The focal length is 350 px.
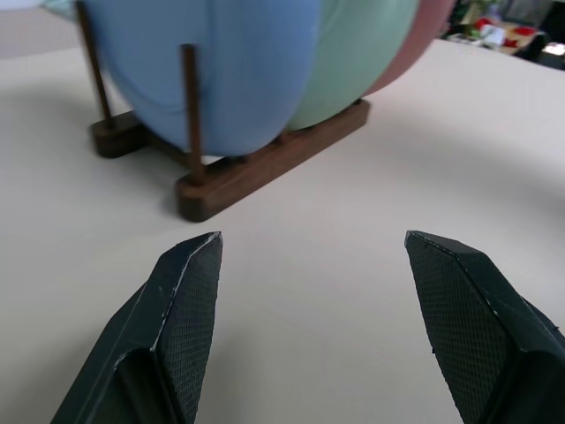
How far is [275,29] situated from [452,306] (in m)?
0.111

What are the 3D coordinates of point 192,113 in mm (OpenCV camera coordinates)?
(-42, -47, 162)

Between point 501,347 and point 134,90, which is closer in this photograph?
point 501,347

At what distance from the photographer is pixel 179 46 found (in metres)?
0.146

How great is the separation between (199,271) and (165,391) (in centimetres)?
2.8

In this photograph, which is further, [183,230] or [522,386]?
[183,230]

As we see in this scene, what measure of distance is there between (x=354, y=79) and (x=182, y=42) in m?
0.111

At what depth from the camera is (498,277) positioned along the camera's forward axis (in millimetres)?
69

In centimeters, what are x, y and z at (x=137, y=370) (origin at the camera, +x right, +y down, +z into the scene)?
(-2.4, 2.6, 5.8)

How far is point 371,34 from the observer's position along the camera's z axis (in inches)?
7.61

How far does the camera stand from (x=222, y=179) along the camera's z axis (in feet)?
0.672

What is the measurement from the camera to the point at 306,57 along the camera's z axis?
14.5cm

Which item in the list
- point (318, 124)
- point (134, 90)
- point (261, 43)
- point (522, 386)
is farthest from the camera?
point (318, 124)

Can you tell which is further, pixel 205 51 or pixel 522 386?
pixel 205 51

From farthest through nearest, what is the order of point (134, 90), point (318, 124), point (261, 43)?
point (318, 124) → point (134, 90) → point (261, 43)

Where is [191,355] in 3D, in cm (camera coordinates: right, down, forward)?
(-1.9, 2.9, 7.2)

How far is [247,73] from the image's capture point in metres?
0.141

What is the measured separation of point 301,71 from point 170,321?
0.394 ft

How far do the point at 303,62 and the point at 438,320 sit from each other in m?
0.112

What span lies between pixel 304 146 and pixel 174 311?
206 mm

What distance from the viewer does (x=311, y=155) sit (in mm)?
276

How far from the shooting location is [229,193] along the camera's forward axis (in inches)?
8.36

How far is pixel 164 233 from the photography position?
204mm
